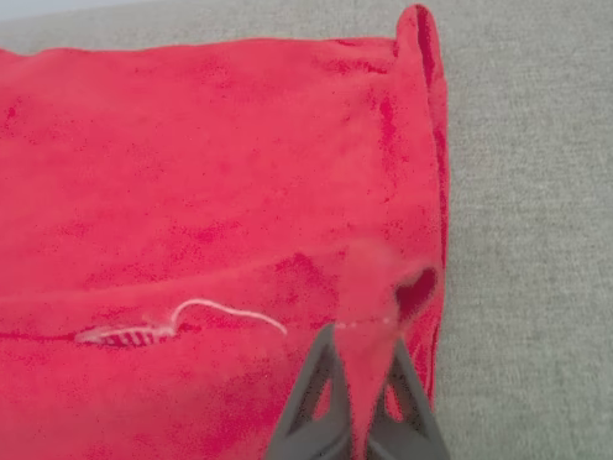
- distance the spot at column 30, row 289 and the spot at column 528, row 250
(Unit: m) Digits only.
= 0.171
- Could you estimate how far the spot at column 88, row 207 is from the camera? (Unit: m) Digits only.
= 0.235
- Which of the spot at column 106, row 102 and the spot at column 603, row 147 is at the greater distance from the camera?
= spot at column 106, row 102
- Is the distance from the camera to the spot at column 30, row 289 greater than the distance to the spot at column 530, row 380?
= yes
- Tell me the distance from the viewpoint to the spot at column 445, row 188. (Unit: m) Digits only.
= 0.218
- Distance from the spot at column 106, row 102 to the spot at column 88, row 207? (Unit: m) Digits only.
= 0.055
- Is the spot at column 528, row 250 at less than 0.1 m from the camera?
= no
